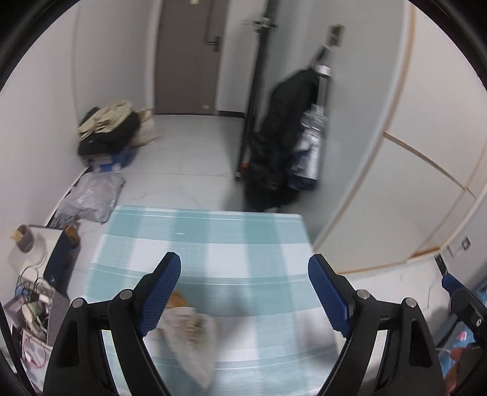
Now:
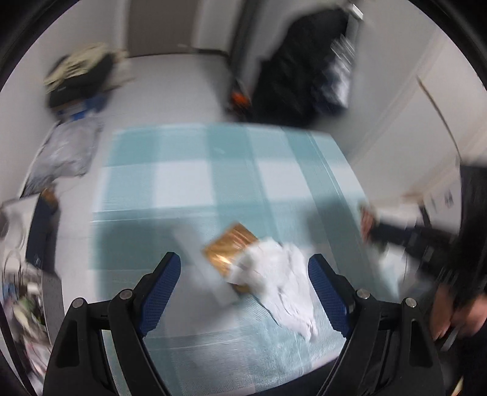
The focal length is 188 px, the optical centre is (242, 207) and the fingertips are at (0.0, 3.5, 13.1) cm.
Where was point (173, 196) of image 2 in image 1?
[142, 264]
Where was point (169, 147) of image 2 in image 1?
[147, 226]
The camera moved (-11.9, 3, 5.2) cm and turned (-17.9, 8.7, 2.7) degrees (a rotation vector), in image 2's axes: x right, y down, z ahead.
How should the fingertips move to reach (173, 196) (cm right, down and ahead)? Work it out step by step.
In image 1: (142, 264)
Lens distortion: too large to triangulate
Depth by eye ≈ 18.8 cm
Right of the camera ≈ -7.2 cm
Down from the camera ≈ -1.1 cm
From the fingertips = (right, down, depth) - fingertips = (-7.2, -1.1, 18.8) - (0.0, 3.5, 13.1) = (-7.2, -4.6, 5.7) cm
Between the fingers? no
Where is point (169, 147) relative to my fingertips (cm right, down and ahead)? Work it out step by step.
In image 1: (147, 226)
Lens distortion: too large to triangulate
Depth by eye ≈ 21.6 cm
Right of the camera ≈ -9.3 cm
Down from the camera ≈ -7.6 cm
From the fingertips = (right, down, depth) - fingertips = (-9.3, -7.6, 21.6) - (0.0, 3.5, 13.1) = (-9.3, -11.1, 8.5) cm
Between the fingers? no
